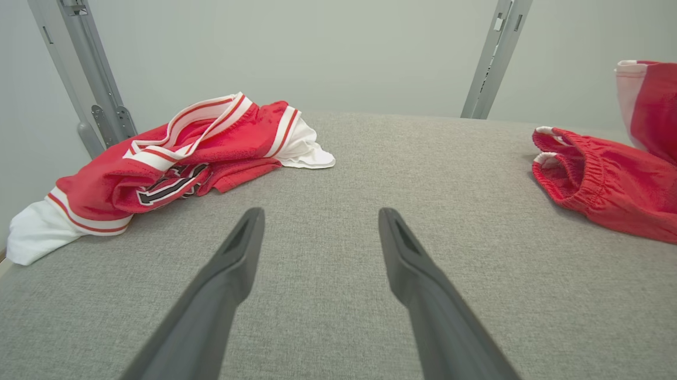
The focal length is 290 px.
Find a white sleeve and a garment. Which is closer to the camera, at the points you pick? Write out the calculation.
White sleeve: pixel (43, 230), depth ~ 24.5 cm
Garment: pixel (230, 139), depth ~ 30.6 cm
Compare the depths: 24.5 < 30.6
Closer: white sleeve
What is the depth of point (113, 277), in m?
0.219
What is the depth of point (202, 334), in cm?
6.3
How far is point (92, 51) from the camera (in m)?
0.714
